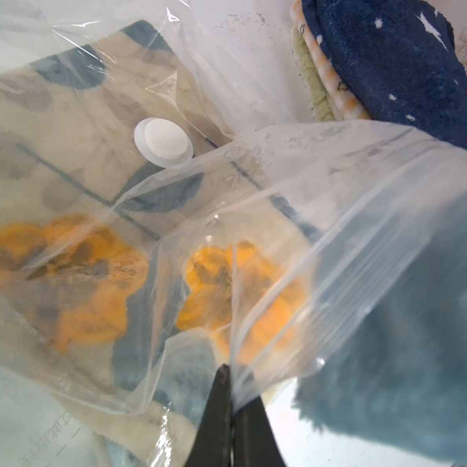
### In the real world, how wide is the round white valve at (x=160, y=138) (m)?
Around 0.048 meters across.

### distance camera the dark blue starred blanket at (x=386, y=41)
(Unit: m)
Roughly 0.328 meters from the viewpoint.

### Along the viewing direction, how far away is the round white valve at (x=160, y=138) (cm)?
That's 24.8 centimeters.

